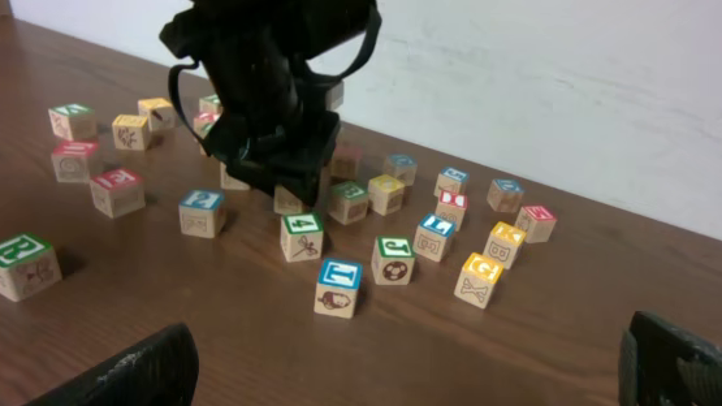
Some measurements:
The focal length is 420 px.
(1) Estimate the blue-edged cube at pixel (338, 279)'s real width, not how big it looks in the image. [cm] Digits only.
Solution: 3.0
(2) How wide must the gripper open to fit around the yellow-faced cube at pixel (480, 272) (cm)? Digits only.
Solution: 2.9
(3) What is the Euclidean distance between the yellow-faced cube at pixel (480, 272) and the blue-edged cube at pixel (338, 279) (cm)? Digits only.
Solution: 12.1
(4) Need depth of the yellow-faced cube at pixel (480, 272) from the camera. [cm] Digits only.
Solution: 35.7
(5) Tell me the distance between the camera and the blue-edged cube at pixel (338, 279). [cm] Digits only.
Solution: 31.5
